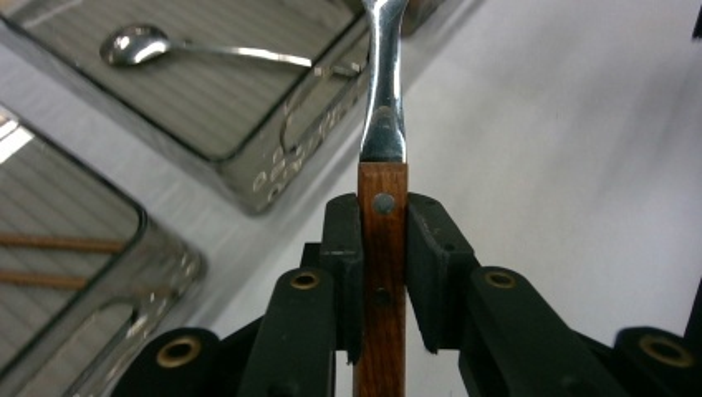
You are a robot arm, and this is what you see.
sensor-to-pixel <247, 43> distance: 26.5 cm
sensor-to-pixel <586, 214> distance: 22.4 cm
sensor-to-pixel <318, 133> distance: 21.7 cm
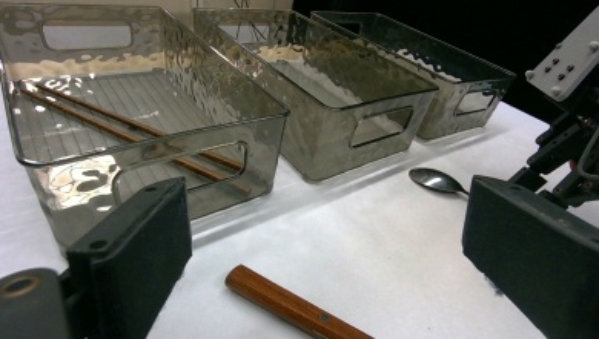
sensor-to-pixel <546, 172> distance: 29.7 cm
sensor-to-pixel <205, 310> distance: 19.0 cm
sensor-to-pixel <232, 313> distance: 19.2 cm
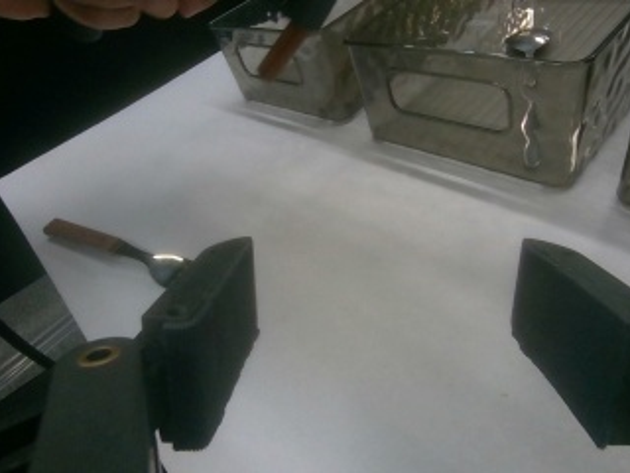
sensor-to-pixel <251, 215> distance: 30.6 cm
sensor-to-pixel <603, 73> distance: 19.7 cm
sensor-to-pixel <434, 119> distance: 26.5 cm
